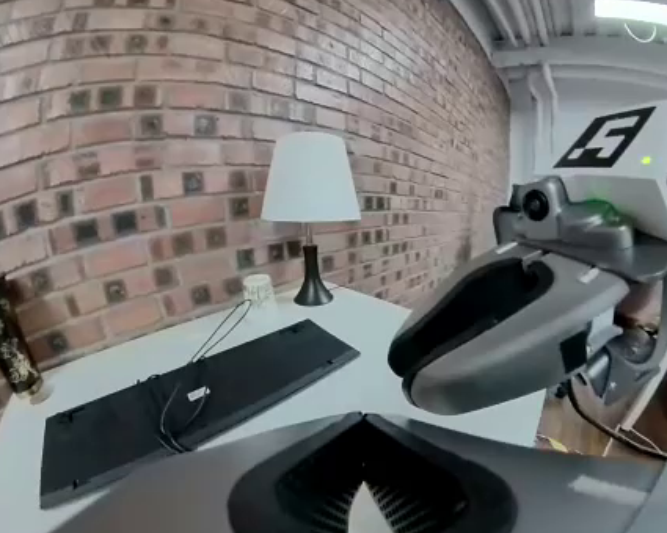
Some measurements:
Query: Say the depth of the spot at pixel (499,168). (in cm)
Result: The spot at pixel (499,168) sits about 194.3 cm away.
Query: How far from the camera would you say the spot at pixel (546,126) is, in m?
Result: The camera is 1.744 m from the spot at pixel (546,126).
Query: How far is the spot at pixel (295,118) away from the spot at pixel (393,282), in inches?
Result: Around 28.2 in.
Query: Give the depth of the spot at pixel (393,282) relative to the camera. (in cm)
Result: Approximately 100.0 cm.
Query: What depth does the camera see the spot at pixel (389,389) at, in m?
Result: It's 0.275 m away.
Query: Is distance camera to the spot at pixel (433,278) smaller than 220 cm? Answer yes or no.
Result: yes
